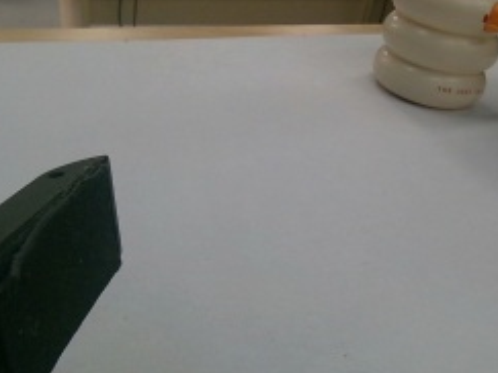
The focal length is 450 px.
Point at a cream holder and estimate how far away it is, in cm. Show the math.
Position in the image: (447, 21)
Edge pixels: (383, 25), (496, 55)
Apparent size = sqrt((496 - 383)**2 + (55 - 25)**2) = 117 px
Actual size ~ 9.6 cm
Depth = focal length * actual size / apparent size = 450 * 9.6 / 117 = 36.9 cm
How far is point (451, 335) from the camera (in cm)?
18.5
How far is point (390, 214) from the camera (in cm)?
24.9
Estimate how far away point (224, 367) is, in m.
0.156
